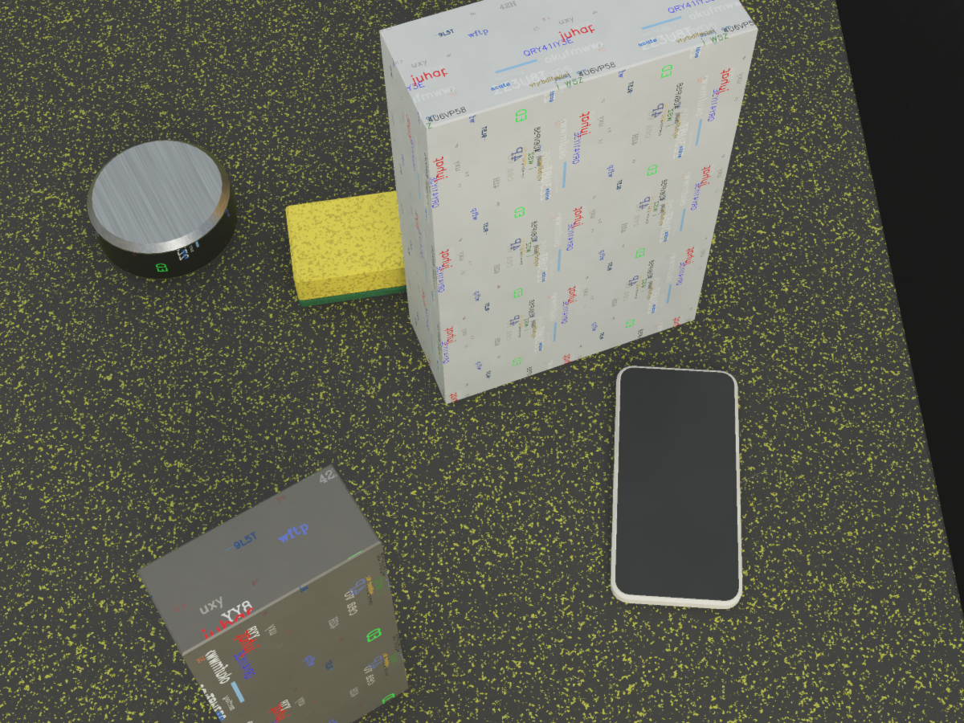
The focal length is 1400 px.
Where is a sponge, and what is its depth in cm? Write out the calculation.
Position in the image: (346, 248)
Edges: (339, 198), (354, 299)
Apparent size = √((354 - 339)² + (299 - 198)²) = 102 px
True size ≈ 6.1 cm
Depth = focal length · true size / apparent size = 1400 · 6.1 / 102 = 83.7 cm
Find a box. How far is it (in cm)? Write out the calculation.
Position in the image: (285, 609)
Edges: (193, 674), (386, 568)
Apparent size = √((386 - 193)² + (674 - 568)²) = 220 px
True size ≈ 8.6 cm
Depth = focal length · true size / apparent size = 1400 · 8.6 / 220 = 54.7 cm
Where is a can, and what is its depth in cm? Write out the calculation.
Position in the image: (162, 209)
Edges: (95, 232), (230, 187)
Apparent size = √((230 - 95)² + (232 - 187)²) = 142 px
True size ≈ 8.3 cm
Depth = focal length · true size / apparent size = 1400 · 8.3 / 142 = 81.8 cm
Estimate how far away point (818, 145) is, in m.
0.887
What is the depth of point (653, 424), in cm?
77.6
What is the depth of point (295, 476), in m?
0.772
